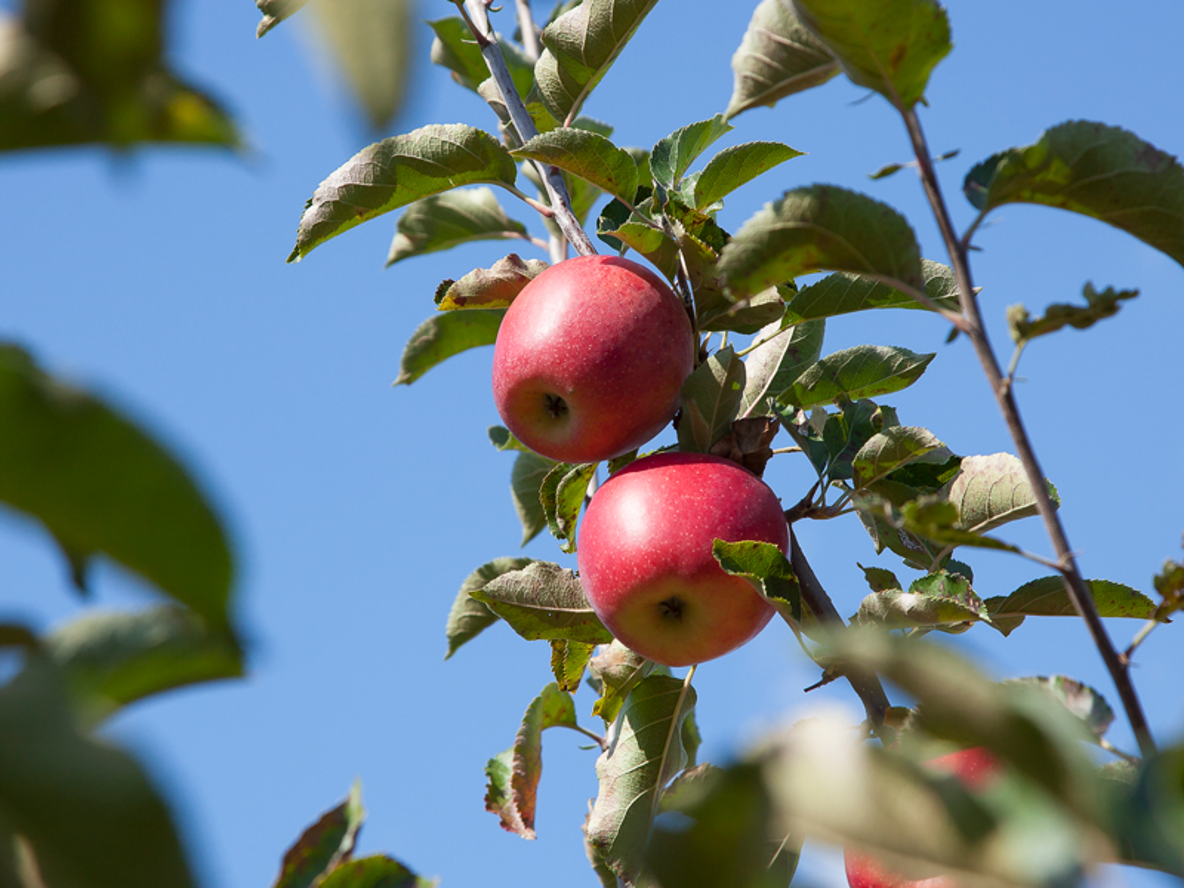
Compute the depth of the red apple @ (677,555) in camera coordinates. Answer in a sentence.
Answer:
The distance from the camera to the red apple @ (677,555) is 54.5 centimeters.
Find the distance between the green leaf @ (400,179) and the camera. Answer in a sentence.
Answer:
In this image, the depth of the green leaf @ (400,179) is roughly 60.8 centimeters.
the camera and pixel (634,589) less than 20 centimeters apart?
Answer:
No
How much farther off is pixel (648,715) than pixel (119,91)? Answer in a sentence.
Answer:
The front-to-back separation from pixel (119,91) back to pixel (648,715) is 32.1 centimeters.
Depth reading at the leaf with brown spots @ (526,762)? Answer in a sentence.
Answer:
In camera coordinates, the leaf with brown spots @ (526,762) has a depth of 66.1 centimeters.
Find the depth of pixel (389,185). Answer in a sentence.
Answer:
In camera coordinates, pixel (389,185) has a depth of 60.9 centimeters.
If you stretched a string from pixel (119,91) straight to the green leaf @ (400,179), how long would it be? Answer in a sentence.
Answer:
Pixel (119,91) and the green leaf @ (400,179) sit about 32.2 centimeters from each other.
